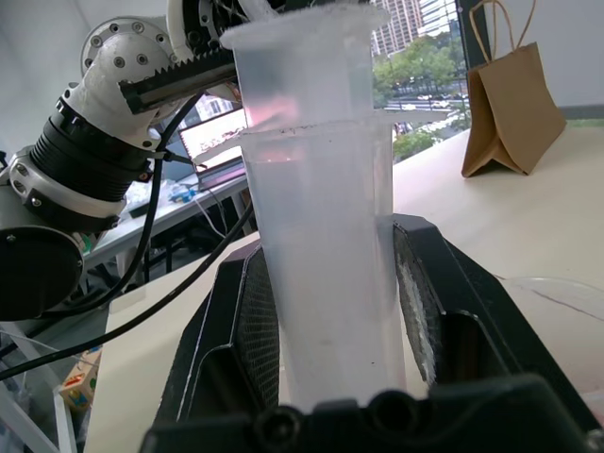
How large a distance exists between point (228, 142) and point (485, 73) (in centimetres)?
49.8

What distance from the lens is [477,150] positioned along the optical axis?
51.4cm

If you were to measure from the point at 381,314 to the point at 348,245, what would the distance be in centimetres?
2.1

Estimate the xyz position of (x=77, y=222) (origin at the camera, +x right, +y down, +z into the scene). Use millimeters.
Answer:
(-137, -3, 231)

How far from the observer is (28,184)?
217 millimetres

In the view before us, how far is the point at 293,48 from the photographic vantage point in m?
0.077

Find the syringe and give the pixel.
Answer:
(322, 255)

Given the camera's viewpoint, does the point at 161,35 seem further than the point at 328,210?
Yes

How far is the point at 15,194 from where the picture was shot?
0.723ft

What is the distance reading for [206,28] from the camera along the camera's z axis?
0.499 feet

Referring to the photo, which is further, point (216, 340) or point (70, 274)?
point (70, 274)

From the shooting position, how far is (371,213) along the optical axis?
8.5cm

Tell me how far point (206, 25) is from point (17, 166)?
15.2 centimetres

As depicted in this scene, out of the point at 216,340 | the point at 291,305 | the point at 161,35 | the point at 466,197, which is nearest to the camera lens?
the point at 216,340

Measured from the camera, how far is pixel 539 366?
0.063 meters

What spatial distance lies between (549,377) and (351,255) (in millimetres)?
43

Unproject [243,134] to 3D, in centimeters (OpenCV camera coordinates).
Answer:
(-1.2, -2.0, 8.2)

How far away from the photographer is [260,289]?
0.276 feet

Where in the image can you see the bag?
(505, 109)
